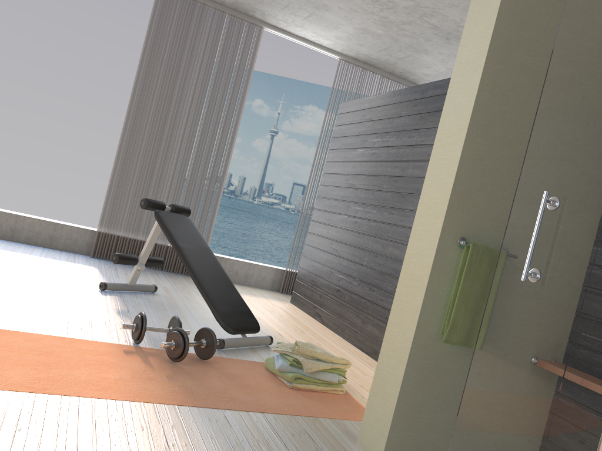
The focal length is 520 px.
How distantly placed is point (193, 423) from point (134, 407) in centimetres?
24

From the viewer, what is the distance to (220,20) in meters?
5.30

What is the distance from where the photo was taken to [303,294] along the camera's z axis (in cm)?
518

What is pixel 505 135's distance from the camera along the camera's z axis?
2.19m

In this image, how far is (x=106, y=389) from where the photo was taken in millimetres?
2153

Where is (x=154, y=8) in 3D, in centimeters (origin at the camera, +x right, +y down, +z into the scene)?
(-142, -210, 505)

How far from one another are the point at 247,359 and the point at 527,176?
6.34ft

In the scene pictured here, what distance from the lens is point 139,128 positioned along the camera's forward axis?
5.12 metres

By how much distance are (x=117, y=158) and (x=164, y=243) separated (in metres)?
0.97

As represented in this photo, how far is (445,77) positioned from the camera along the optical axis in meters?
5.70

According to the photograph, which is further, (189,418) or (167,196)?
(167,196)

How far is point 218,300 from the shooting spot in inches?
132

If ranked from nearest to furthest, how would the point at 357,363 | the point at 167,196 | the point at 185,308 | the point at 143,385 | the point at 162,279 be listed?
the point at 143,385, the point at 357,363, the point at 185,308, the point at 162,279, the point at 167,196

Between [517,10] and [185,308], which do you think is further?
[185,308]

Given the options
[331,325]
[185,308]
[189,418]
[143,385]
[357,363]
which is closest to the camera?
[189,418]

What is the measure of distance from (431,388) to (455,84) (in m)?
1.30

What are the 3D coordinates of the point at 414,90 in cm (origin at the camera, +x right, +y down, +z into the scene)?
(91, -109, 419)

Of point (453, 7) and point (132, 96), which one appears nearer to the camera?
point (453, 7)

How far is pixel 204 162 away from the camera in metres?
5.40

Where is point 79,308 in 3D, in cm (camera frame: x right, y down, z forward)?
(-138, 52, 323)

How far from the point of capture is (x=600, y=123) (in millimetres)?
1593

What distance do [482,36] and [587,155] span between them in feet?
2.62

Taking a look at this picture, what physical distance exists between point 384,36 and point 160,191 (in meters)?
2.67
